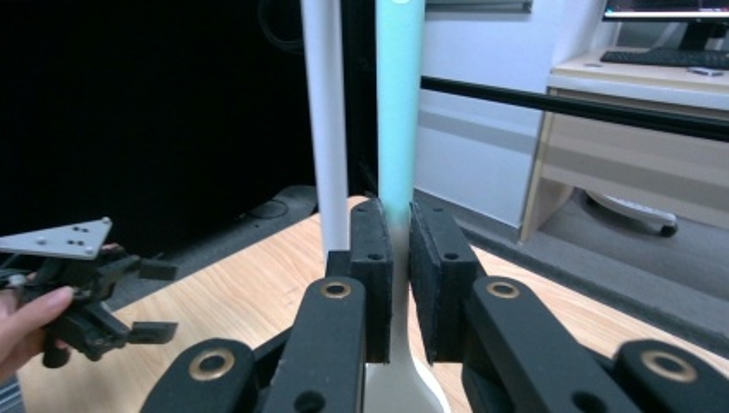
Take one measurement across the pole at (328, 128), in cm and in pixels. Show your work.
True span: about 1.9 cm
Endpoints: (311, 130), (344, 128)
Span in the image = sqrt((344 - 311)^2 + (130 - 128)^2) = 33 px
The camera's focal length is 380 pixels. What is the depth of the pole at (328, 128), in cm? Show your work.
Distance = focal length * true span / span in the image = 380 * 1.9 / 33 = 21.9 cm
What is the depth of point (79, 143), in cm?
116.9
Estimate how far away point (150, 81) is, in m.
1.249
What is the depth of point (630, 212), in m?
1.608
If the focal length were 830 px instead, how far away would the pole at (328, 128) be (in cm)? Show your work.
Distance = focal length * true span / span in the image = 830 * 1.9 / 33 = 47.8 cm
